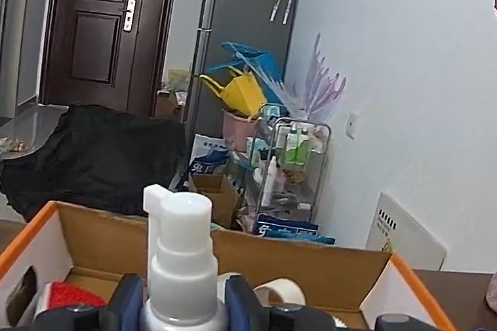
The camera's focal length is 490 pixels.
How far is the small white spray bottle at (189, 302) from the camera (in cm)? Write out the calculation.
Physical size ≈ 2.0 cm
Edges: (145, 302), (221, 302)
Size in the image = 221 - 145 = 76 px
Depth = focal length * physical size / size in the image = 490 * 2.0 / 76 = 12.9 cm
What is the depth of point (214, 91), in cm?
281.1
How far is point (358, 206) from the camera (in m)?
1.655
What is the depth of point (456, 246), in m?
1.035
